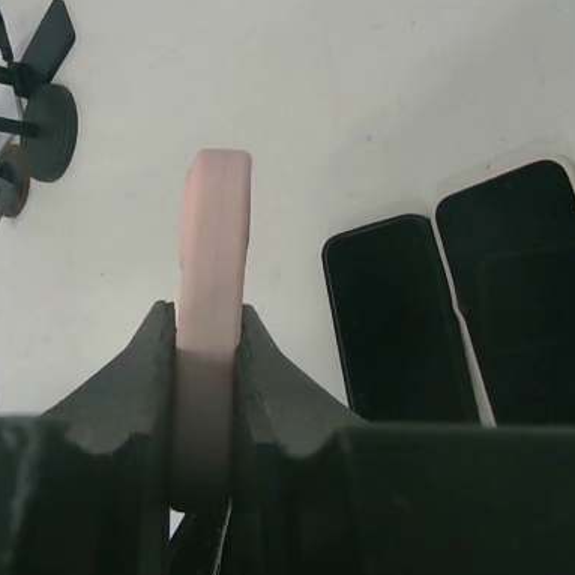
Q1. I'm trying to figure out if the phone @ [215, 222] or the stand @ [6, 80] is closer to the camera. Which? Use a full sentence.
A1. When the phone @ [215, 222] and the stand @ [6, 80] are compared by distance to the camera, the closer is the phone.

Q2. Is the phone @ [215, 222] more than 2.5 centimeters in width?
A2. No.

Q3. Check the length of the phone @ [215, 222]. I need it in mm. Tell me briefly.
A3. The estimated length of the phone @ [215, 222] is 72 millimeters.

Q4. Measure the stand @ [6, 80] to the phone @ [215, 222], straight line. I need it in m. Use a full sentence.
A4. The distance of the stand @ [6, 80] from the phone @ [215, 222] is about 0.646 meters.

